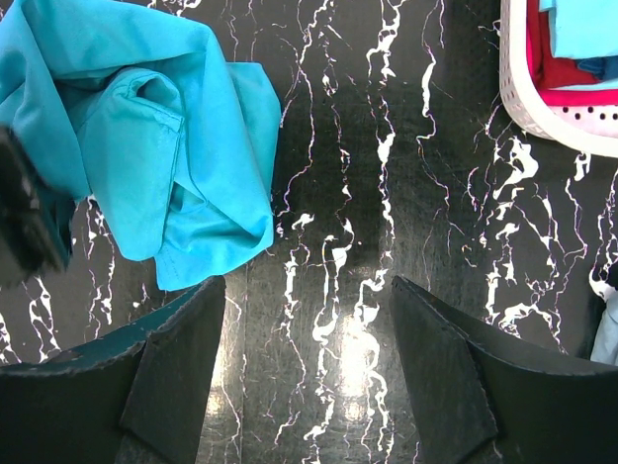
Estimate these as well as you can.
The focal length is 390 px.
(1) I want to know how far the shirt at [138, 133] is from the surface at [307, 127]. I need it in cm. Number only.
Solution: 14.7
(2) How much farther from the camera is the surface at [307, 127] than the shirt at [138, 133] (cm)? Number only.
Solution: 5.3
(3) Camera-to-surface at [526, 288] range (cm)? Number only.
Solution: 35.7
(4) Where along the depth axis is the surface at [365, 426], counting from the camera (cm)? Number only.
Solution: 37.6
